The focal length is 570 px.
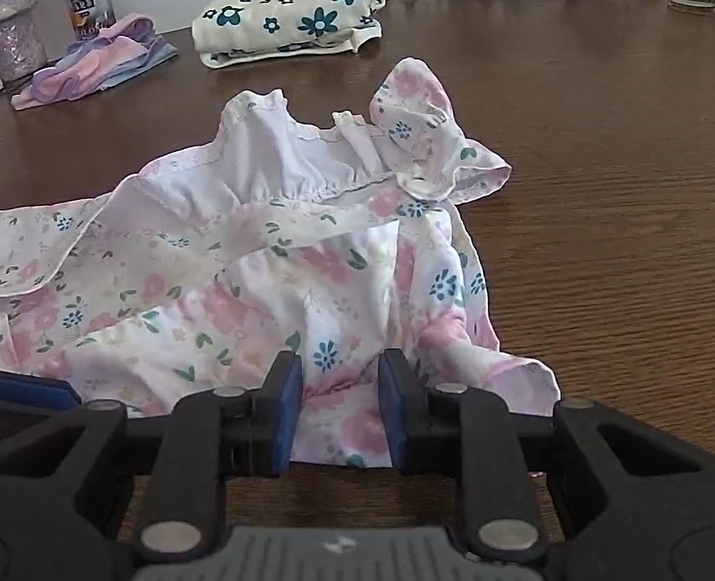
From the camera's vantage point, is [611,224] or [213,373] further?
[611,224]

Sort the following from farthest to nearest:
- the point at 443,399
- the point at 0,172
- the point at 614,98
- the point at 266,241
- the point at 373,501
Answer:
the point at 0,172 > the point at 614,98 > the point at 266,241 > the point at 373,501 > the point at 443,399

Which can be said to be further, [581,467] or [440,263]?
[440,263]

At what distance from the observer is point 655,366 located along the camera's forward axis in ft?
0.530

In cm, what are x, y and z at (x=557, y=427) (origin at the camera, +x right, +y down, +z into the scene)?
(3.2, 2.2, 8.7)

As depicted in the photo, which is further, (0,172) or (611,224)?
(0,172)

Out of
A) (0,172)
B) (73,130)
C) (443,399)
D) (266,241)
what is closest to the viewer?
(443,399)

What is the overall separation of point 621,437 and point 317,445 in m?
0.084

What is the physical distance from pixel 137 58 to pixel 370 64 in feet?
0.892

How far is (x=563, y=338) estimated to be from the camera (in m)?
0.179

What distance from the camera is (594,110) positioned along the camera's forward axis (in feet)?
1.013

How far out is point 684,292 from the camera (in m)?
0.182

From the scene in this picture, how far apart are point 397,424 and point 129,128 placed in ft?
1.259

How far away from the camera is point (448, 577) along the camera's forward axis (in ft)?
0.172

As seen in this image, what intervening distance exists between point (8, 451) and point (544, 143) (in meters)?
0.278

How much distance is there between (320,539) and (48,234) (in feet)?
0.836

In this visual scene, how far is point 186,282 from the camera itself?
0.732ft

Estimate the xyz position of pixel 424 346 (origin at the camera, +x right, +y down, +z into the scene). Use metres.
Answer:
(0.017, 0.014, 0.147)

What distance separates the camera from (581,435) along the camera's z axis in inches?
3.11

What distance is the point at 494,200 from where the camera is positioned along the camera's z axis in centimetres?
24.7

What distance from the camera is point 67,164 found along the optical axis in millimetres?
368

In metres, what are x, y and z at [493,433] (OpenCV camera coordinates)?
(0.020, 0.021, 0.081)

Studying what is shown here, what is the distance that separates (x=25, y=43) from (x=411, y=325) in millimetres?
799
